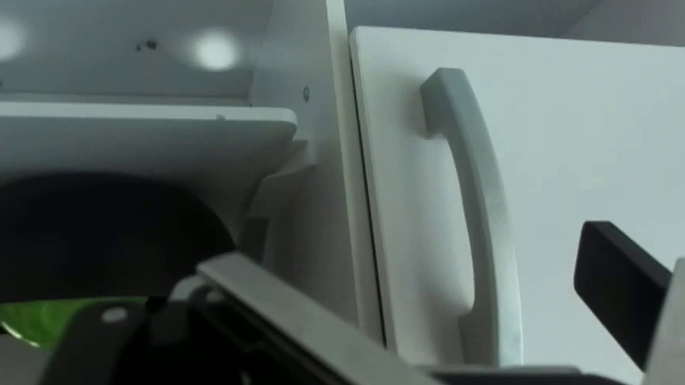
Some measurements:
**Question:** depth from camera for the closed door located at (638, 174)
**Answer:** 26.5 centimetres

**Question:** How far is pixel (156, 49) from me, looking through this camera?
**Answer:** 43.7 centimetres

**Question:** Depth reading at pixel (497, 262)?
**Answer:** 20.2 centimetres

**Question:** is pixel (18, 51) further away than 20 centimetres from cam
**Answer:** yes

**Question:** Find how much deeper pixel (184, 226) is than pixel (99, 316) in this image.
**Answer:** 16.1 centimetres

